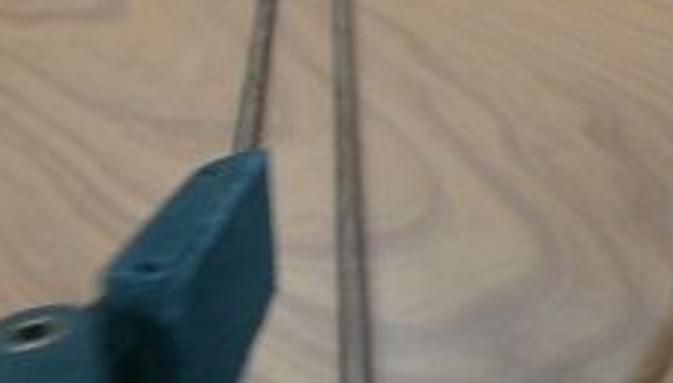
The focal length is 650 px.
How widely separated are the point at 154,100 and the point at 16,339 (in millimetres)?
160

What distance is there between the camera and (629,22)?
0.200 metres

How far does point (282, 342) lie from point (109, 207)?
0.232 ft

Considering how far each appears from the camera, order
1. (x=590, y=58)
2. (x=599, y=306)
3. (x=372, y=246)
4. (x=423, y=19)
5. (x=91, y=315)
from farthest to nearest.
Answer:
(x=423, y=19)
(x=590, y=58)
(x=372, y=246)
(x=599, y=306)
(x=91, y=315)

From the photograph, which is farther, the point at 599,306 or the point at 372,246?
the point at 372,246

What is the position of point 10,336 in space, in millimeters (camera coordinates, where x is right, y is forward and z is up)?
(-32, 70, -14)

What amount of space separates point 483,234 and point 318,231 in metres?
0.044

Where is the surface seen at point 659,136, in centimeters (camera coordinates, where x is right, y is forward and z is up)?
(9.1, 17.2, 1.5)

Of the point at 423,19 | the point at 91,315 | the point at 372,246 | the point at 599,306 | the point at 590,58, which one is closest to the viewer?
the point at 91,315

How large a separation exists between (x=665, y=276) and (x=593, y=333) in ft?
0.078

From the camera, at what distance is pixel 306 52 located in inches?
8.68

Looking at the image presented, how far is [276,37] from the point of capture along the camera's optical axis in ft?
0.749

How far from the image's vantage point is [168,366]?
0.071 metres

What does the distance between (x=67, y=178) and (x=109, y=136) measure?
1.8 centimetres

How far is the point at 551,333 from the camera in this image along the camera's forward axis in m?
0.148

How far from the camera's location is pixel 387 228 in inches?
6.83

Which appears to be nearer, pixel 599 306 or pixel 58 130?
pixel 599 306

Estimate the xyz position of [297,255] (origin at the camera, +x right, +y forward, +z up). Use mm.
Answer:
(-9, 174, -17)

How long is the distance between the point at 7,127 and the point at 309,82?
10.0cm

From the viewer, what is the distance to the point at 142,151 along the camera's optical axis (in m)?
0.208

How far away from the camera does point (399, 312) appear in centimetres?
15.9

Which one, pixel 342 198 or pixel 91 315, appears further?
pixel 342 198

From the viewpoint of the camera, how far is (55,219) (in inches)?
7.81
